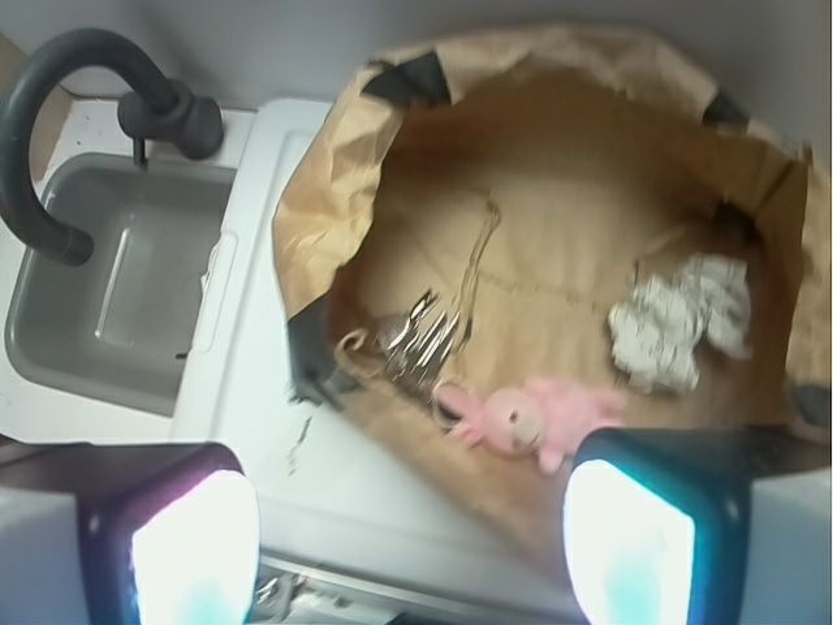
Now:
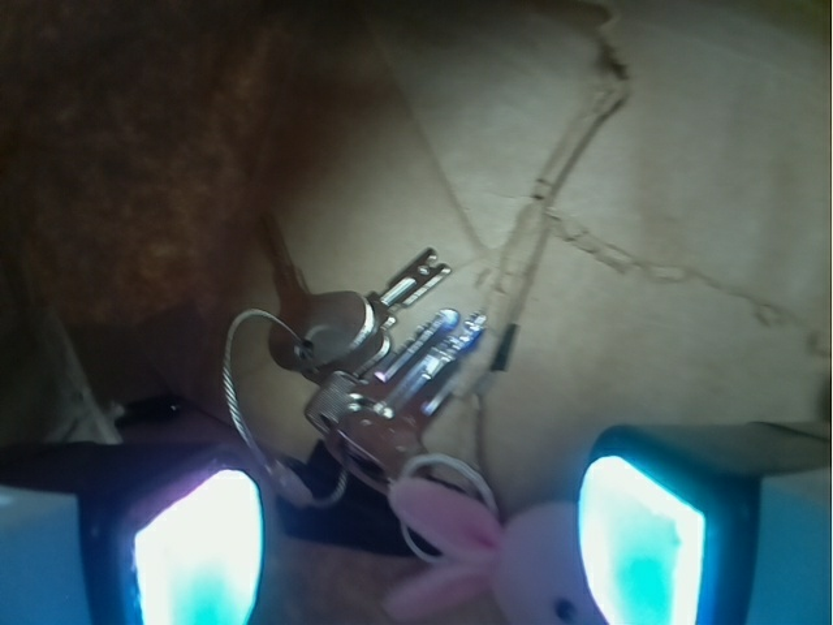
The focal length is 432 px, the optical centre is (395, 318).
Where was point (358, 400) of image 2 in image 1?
[407, 361]
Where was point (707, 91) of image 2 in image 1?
[532, 214]
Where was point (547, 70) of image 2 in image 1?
[467, 212]
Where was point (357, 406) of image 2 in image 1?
[407, 364]
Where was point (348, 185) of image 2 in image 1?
[387, 266]
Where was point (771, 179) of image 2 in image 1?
[563, 245]
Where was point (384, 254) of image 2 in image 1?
[408, 295]
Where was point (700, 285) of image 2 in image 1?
[542, 291]
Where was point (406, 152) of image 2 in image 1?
[412, 250]
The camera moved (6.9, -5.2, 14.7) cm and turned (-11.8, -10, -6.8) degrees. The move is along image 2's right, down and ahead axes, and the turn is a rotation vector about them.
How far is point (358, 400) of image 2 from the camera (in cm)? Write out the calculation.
In image 1: (407, 361)
Lens distortion: small
With the camera's turn undone = (407, 361) rotated by (11.8, 10, 6.8) degrees = (484, 277)
Parallax in x = 484 - 358 = 126 px
Pixels from centre = 484 - 395 = 89 px
Depth = (focal length * move right - pixels from centre * move ahead) / parallax = (432 * 6.9 - 89 * 14.7) / 126 = (2980.8 - 1308.3) / 126 = 1672.5 / 126 = 13.3 cm
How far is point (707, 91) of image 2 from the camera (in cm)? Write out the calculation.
In image 1: (532, 214)
Lens distortion: too large to triangulate
Estimated depth ≈ 11.3 cm
